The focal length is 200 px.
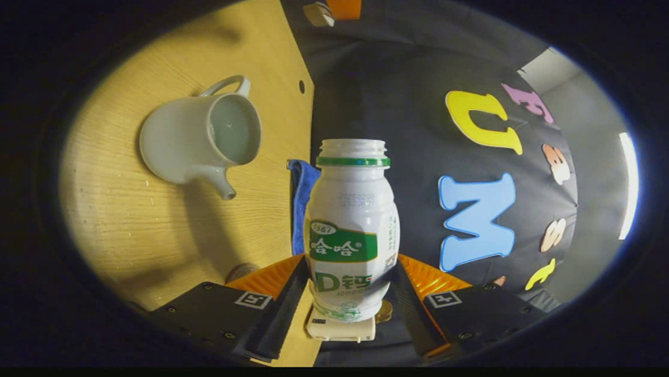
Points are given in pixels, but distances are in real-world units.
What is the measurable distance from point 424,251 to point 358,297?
1.641 ft

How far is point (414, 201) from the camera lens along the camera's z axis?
51.0 cm

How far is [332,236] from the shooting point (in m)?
0.098

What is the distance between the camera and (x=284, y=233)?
1.076 feet

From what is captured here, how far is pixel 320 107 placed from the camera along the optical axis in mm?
568

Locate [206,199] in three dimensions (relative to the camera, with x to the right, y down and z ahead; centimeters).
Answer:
(-12.6, 1.2, 15.7)

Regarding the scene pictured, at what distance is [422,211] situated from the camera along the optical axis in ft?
1.657

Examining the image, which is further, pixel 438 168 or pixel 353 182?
pixel 438 168

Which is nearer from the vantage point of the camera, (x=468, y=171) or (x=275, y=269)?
(x=275, y=269)

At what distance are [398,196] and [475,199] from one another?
246 mm

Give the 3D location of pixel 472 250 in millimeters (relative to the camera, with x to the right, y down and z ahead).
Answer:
(435, 226, 467)

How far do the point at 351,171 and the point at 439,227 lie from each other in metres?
0.521

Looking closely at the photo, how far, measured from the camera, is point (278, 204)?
31.6cm

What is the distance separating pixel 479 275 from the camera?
465 millimetres

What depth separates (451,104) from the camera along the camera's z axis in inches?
17.33

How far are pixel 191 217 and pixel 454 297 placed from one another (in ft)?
0.659

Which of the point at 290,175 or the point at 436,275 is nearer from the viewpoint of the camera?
the point at 436,275
